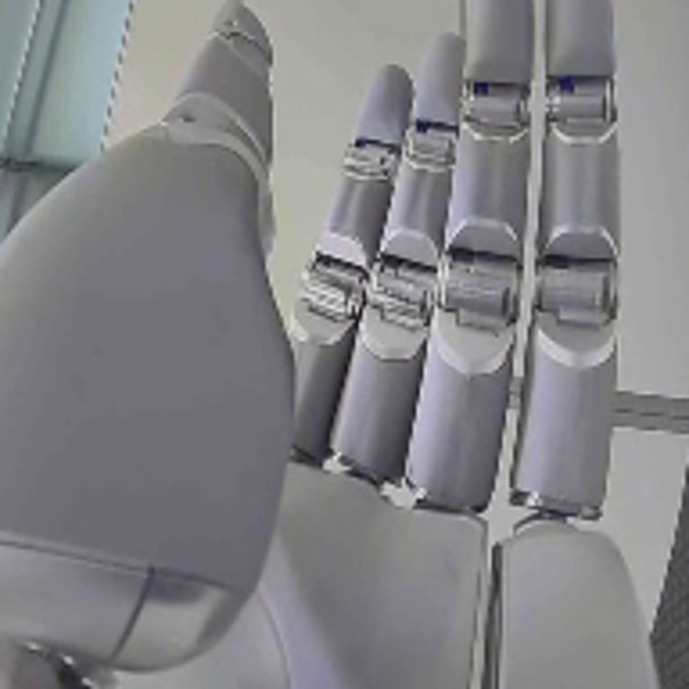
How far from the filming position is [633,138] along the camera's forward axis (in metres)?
0.758

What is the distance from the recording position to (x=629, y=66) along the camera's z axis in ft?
2.435

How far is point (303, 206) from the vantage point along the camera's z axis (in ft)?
2.791

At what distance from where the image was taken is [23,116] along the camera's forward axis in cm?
131.9

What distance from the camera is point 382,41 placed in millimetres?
799

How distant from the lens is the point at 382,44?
0.801m

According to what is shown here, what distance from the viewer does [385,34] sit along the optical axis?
0.796m

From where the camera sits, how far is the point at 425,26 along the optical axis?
782mm

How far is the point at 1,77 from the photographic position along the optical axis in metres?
1.233
